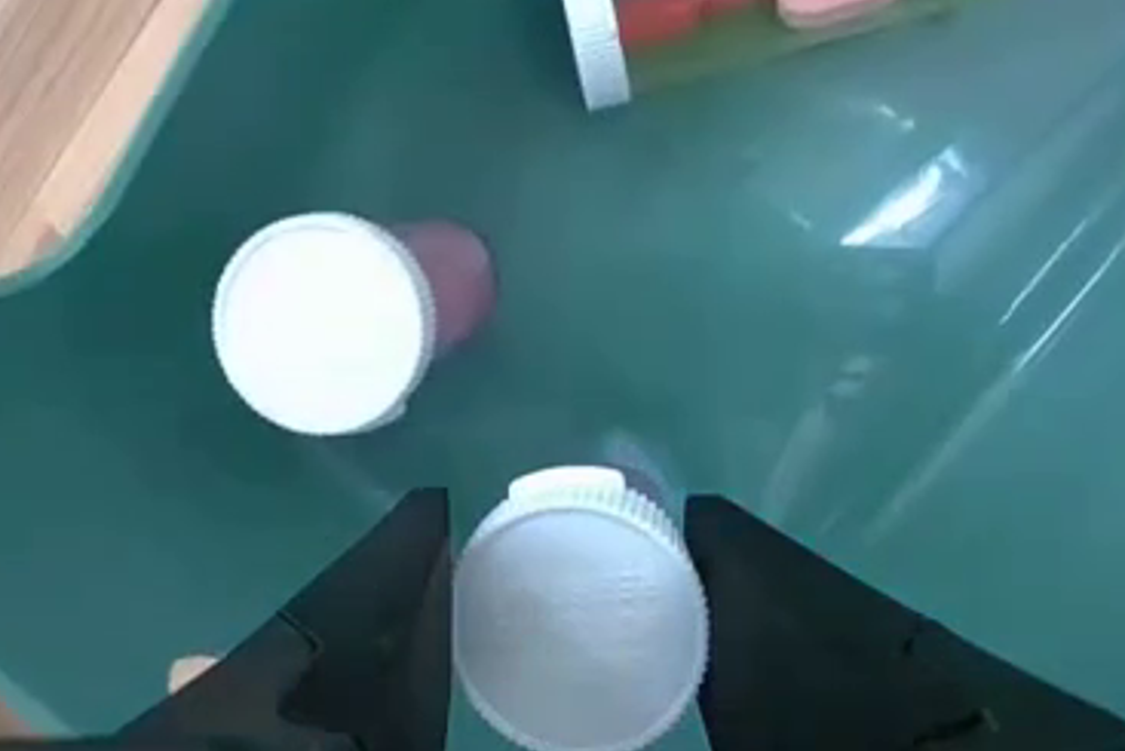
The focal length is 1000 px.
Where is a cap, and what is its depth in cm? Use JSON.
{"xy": [326, 317], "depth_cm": 11.0}
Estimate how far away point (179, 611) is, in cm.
14.3
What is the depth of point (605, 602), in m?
0.09
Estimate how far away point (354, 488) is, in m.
0.19
